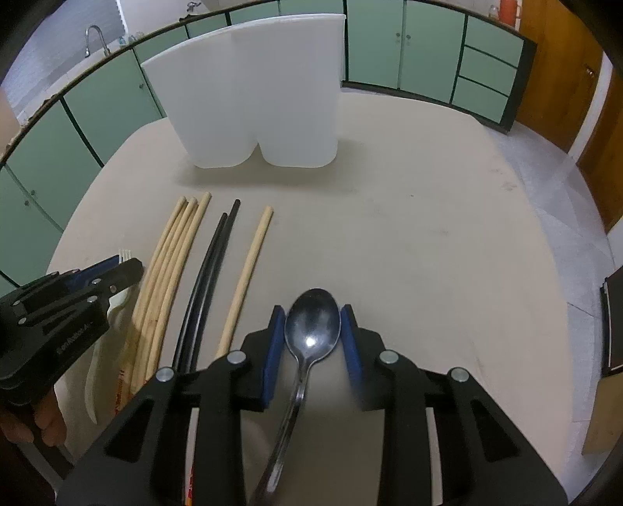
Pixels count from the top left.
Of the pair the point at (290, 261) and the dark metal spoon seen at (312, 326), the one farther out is the point at (290, 261).
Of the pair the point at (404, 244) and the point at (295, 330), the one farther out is the point at (404, 244).
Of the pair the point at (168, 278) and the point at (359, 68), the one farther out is the point at (359, 68).
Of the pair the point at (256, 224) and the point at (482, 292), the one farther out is the point at (256, 224).
